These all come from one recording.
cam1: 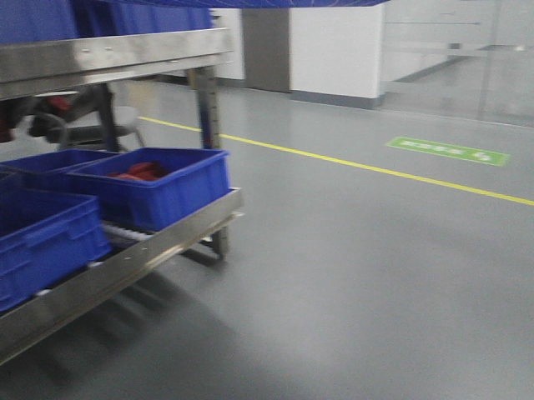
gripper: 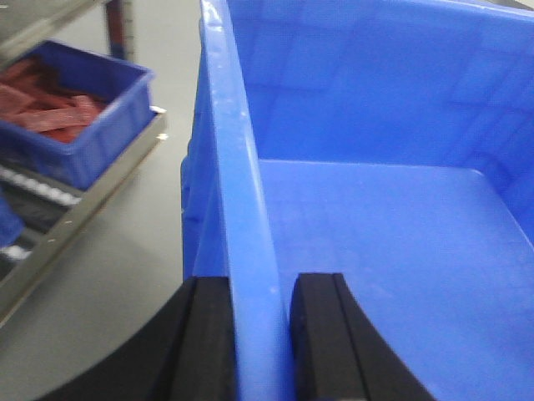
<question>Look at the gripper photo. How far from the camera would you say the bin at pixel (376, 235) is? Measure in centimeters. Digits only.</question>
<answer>35.9</answer>
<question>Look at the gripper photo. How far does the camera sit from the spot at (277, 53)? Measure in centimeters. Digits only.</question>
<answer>31.8</answer>
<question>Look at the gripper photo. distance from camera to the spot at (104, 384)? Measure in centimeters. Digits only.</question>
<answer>6.8</answer>
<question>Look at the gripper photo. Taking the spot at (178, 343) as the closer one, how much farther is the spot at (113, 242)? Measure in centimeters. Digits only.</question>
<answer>113.6</answer>
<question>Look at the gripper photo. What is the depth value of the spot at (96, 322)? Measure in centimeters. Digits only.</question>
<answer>106.8</answer>
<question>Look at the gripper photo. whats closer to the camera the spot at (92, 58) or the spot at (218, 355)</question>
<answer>spot at (218, 355)</answer>
